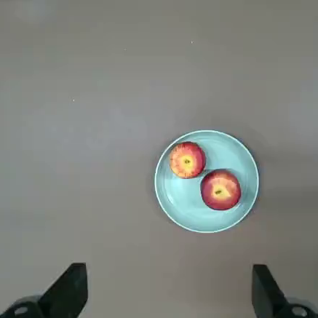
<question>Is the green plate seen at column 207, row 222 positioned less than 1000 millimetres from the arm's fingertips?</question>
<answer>Yes</answer>
